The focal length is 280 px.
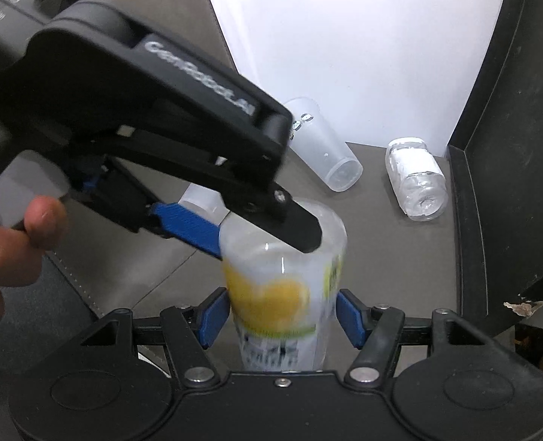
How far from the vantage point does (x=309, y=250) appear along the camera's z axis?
0.134 m

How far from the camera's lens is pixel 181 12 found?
334mm

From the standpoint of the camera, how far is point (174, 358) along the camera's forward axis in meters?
0.063

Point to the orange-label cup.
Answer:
[282, 290]

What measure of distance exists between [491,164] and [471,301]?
0.214m

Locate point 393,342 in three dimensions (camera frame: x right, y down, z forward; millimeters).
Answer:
(35, 35, 69)

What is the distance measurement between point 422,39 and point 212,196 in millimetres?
412

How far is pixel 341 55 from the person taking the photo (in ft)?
1.381

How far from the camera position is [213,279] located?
12.01 inches

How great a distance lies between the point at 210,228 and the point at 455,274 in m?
0.276

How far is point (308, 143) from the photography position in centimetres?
40.6

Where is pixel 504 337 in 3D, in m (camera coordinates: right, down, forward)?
(0.252, 0.124, 0.206)

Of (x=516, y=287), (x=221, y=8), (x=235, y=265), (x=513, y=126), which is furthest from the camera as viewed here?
(x=221, y=8)

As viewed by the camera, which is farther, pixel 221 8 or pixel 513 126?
pixel 221 8

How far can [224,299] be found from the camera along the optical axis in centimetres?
13.1

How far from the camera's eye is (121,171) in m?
0.149

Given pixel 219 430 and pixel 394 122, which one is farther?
pixel 394 122

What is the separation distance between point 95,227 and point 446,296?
391 mm
